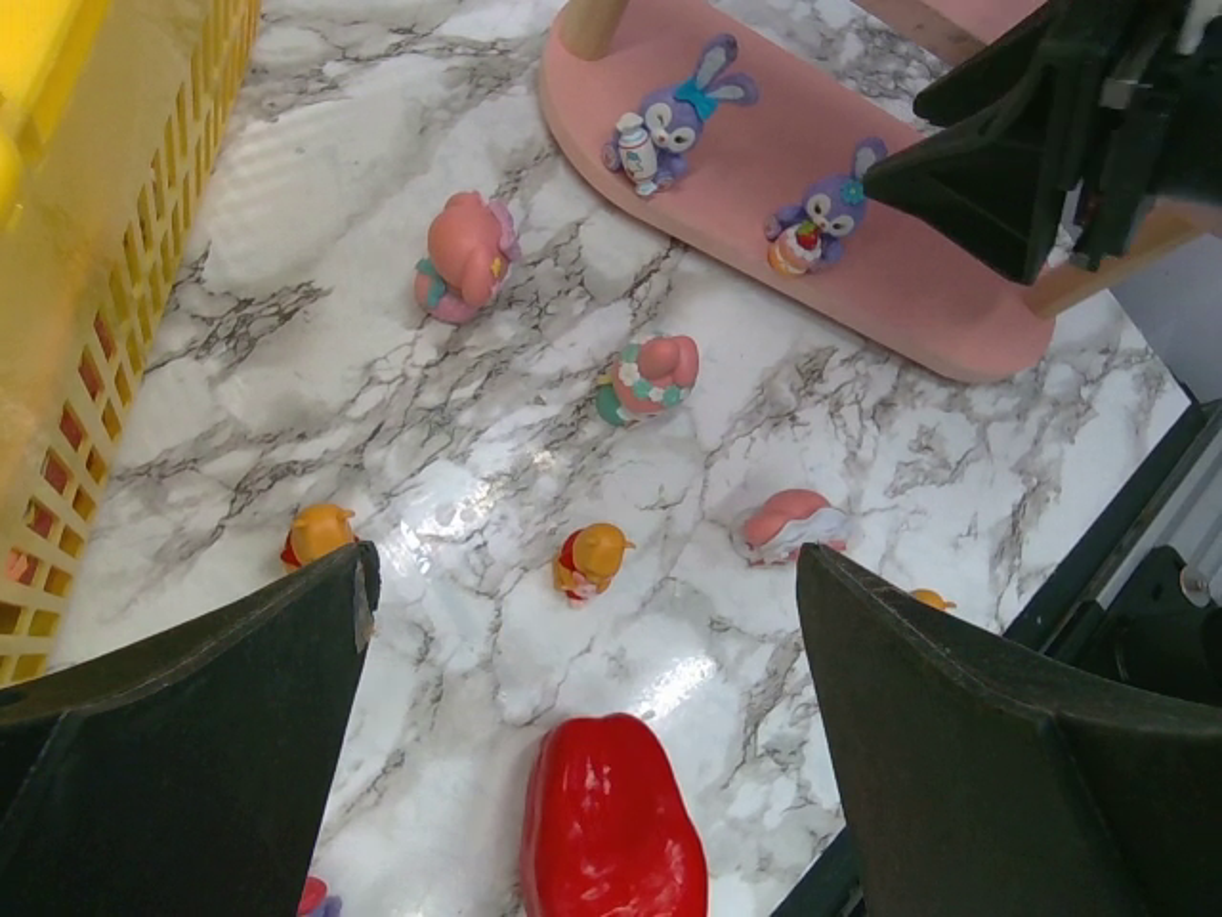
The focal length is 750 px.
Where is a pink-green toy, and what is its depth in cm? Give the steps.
Location: (652, 377)
Endpoints: (634, 345), (660, 413)
Span in the image = √((660 − 634)² + (413 − 345)²) = 73 px
Real span ≈ 3.6 cm
Depth = focal length × real span / span in the image = 750 × 3.6 / 73 = 37.0 cm
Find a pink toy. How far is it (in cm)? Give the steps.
Location: (472, 237)
Endpoints: (430, 311), (499, 204)
Span in the image = √((499 − 430)² + (311 − 204)²) = 127 px
Real span ≈ 6.4 cm
Depth = focal length × real span / span in the image = 750 × 6.4 / 127 = 37.8 cm
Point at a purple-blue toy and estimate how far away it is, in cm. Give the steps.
Location: (833, 201)
Endpoints: (818, 181), (858, 228)
Span in the image = √((858 − 818)² + (228 − 181)²) = 62 px
Real span ≈ 3.4 cm
Depth = focal length × real span / span in the image = 750 × 3.4 / 62 = 41.1 cm
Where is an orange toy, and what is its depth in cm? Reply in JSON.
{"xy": [587, 562], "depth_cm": 33.9}
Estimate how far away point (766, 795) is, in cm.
37.8
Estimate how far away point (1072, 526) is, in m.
0.518
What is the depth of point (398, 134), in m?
0.412
